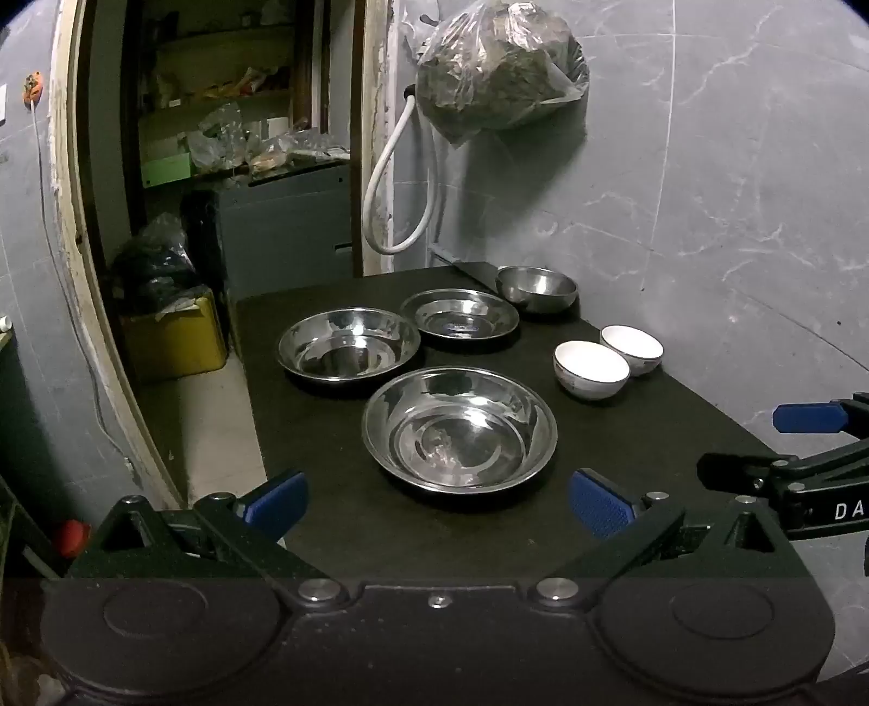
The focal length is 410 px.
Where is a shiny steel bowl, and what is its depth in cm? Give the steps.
Pixel: (448, 430)
Opposite edges: (361, 430), (556, 430)
Span in the image = 556 - 361 = 195 px
Real span ≈ 16.6 cm
Distance = focal length × real span / span in the image = 410 × 16.6 / 195 = 34.9 cm
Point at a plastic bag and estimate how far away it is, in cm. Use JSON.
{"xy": [218, 143], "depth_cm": 154.0}
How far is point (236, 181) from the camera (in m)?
1.283
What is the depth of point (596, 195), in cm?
52.6
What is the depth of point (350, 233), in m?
1.299
